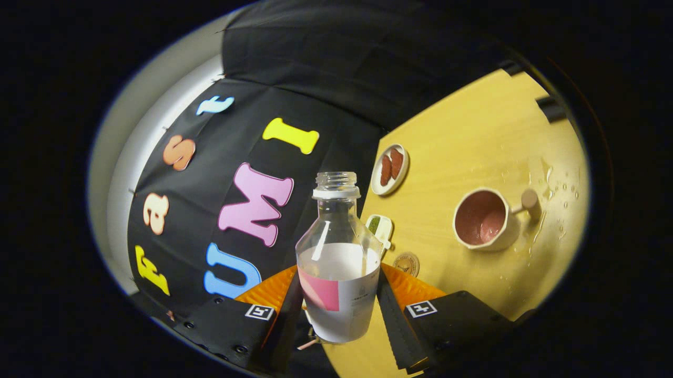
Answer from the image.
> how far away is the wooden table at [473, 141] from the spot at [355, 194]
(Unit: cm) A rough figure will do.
38 cm
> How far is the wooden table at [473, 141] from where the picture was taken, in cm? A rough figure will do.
30 cm
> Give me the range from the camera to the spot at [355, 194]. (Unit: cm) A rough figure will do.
11 cm
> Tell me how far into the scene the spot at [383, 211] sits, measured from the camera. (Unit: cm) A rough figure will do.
58 cm
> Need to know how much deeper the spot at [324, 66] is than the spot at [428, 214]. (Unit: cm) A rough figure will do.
31 cm
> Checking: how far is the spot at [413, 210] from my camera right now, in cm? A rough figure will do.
44 cm
